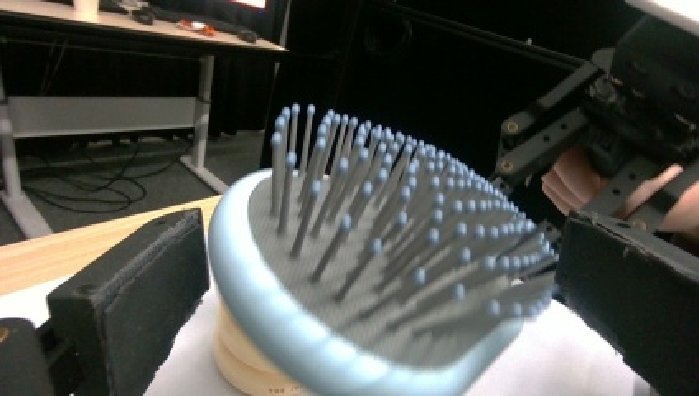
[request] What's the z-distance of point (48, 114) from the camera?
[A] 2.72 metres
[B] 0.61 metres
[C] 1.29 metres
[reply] C
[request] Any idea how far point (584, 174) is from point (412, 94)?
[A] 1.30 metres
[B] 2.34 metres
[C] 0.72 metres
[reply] A
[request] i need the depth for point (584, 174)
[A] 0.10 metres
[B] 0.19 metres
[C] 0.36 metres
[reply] B
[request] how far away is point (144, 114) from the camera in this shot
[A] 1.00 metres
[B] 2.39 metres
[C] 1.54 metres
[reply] C
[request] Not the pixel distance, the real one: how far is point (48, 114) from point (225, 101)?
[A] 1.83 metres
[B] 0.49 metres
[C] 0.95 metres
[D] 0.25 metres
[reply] C
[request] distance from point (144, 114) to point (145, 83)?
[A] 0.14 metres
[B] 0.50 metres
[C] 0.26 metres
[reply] A
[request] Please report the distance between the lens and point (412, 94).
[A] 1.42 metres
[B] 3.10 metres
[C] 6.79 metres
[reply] A
